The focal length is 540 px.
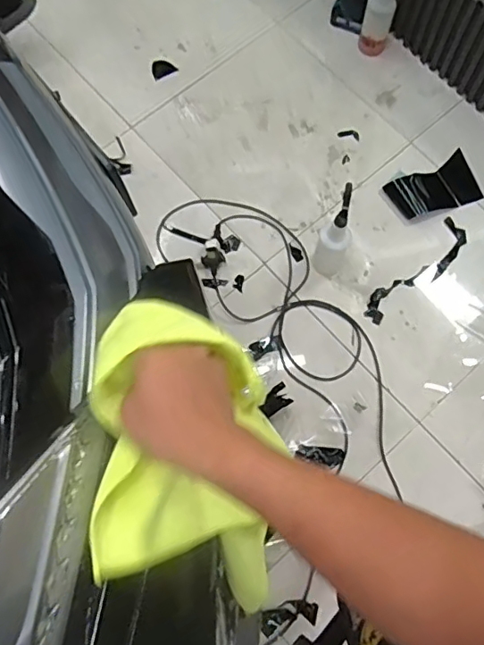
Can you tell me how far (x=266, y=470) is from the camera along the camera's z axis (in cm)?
37.3

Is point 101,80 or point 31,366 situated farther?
point 101,80

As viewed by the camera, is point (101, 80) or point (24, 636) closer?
point (24, 636)

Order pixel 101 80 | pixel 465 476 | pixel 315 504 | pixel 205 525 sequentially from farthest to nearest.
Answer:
1. pixel 101 80
2. pixel 465 476
3. pixel 205 525
4. pixel 315 504

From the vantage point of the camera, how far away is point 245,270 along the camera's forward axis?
1519 mm

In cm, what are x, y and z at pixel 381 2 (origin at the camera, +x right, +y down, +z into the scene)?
(40.1, -91.6, 156.7)

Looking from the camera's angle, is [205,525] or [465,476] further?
[465,476]

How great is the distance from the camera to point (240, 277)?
4.964 ft

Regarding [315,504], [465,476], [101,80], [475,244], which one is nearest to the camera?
[315,504]

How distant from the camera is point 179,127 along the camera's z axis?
5.500 feet

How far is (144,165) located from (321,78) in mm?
630

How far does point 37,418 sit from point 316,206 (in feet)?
4.024

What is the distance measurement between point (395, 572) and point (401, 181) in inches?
56.90

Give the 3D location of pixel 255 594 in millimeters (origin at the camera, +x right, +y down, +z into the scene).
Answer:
(15, 294, 578)

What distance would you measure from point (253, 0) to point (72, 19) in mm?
579

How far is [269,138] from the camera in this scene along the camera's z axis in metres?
1.663

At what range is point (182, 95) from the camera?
5.576ft

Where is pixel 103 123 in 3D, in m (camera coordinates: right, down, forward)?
(-0.414, -0.594, 1.664)

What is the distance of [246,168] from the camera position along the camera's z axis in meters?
1.653

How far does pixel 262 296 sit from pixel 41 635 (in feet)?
3.848

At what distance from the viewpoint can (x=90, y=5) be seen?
1814 mm

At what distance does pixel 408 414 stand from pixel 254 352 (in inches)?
17.12

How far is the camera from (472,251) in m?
1.545
